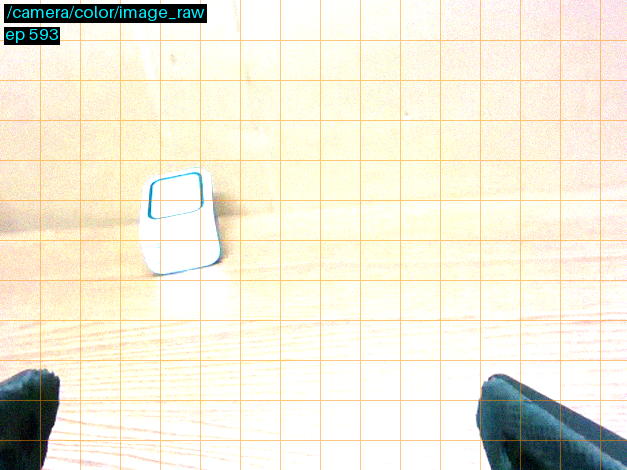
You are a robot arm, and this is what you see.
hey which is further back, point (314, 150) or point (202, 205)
point (314, 150)
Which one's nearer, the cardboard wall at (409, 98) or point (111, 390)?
point (111, 390)
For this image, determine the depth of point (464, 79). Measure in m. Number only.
0.549
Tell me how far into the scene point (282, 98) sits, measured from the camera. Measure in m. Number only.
0.584
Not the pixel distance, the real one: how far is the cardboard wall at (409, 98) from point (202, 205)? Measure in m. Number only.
0.290
